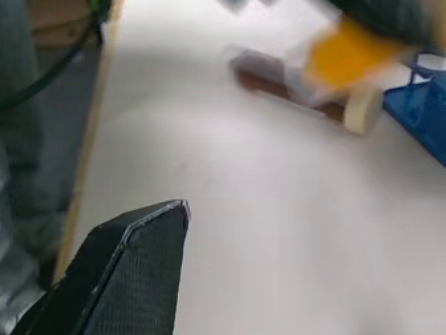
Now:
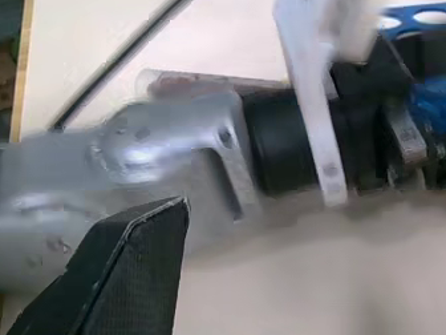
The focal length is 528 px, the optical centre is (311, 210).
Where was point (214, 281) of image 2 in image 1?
[265, 250]
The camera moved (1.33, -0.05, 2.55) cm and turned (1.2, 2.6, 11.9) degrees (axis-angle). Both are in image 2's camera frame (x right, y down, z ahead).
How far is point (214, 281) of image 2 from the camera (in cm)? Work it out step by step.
Match in image 1: (265, 250)
Lens distortion: small
With the camera's turn undone = (265, 250) rotated by (-1.2, -2.6, -11.9) degrees = (251, 272)
Shift in x = 251 - 214 = 37 px
Pixels from centre = 251 - 311 = -60 px
Depth = (focal length * move right - pixels from centre * move ahead) / shift = (528 * 1.33 - (-60) * 2.55) / 37 = (702.24 - (-153)) / 37 = 855.24 / 37 = 23.1 cm
